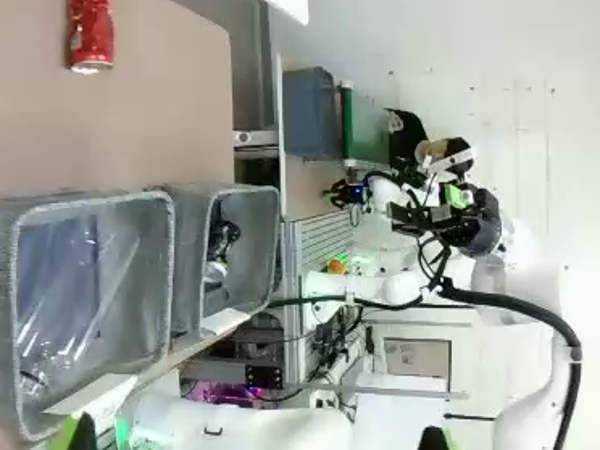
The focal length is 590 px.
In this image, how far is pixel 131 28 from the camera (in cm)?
79.6

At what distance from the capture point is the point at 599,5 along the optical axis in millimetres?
3058

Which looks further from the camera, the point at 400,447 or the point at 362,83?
the point at 362,83

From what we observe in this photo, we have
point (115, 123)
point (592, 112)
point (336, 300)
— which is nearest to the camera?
point (115, 123)

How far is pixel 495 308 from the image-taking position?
874mm

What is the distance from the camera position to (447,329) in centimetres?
285.9

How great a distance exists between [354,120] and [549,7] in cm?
191.4

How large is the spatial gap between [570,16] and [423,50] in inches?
37.16

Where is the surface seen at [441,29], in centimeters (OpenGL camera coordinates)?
(86.5, 117.7, -334.1)

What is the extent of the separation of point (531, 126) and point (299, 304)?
6.660 feet

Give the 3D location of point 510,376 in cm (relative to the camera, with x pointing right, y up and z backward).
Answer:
(132.2, -89.6, -338.4)

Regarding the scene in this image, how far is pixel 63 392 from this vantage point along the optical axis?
23.07 inches

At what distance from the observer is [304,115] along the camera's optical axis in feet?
6.461

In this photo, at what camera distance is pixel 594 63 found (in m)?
3.111

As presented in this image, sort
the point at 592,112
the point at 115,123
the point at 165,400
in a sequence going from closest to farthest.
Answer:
the point at 115,123 < the point at 165,400 < the point at 592,112

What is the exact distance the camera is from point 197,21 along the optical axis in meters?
1.000

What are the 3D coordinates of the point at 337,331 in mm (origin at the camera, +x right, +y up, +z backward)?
(163, -439, -2411)

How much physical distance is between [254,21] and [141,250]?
287.1cm

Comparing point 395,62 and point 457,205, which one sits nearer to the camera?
point 457,205

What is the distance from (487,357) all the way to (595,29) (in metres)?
2.095

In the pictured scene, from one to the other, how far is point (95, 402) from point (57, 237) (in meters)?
0.197

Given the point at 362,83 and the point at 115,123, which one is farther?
the point at 362,83

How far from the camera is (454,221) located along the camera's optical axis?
0.785m
